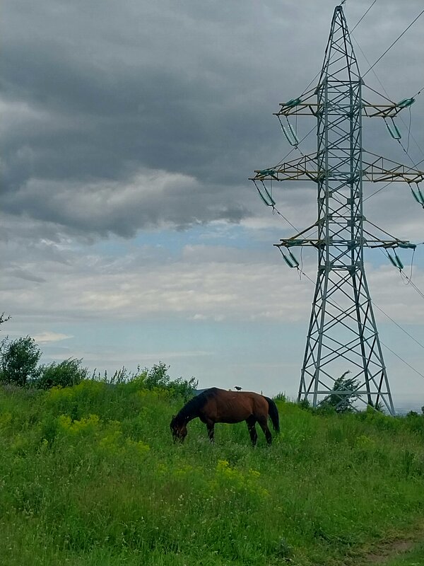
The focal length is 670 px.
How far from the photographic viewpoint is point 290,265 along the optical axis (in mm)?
27750

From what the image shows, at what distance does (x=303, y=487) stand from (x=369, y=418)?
10737 millimetres

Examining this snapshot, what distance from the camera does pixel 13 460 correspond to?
10.2m

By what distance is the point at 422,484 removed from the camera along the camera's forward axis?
12836 mm

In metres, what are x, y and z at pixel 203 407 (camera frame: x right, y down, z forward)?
(-0.19, 2.69, 14.48)

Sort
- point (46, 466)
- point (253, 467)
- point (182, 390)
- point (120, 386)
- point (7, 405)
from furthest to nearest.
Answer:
point (182, 390) → point (120, 386) → point (7, 405) → point (253, 467) → point (46, 466)

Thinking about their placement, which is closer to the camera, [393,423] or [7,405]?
[7,405]

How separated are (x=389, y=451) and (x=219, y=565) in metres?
9.03

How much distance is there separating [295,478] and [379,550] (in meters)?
2.75

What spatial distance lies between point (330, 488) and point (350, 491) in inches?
15.0

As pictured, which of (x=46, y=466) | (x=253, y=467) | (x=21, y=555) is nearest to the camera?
(x=21, y=555)

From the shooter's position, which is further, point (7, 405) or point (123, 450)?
point (7, 405)

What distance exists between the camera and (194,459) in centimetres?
1203

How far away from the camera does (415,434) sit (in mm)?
20234

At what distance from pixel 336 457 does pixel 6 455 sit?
6918 millimetres

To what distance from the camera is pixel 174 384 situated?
22.2 metres

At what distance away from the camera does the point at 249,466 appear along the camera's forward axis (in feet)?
39.5

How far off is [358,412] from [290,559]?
16388 mm

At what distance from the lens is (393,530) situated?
1000 centimetres

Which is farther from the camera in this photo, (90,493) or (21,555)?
(90,493)

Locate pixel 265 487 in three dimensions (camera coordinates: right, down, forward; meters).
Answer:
(0.85, 3.25, 10.60)

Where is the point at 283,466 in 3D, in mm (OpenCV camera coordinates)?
(1352, 3490, 12711)

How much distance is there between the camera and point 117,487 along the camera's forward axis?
8.89 m
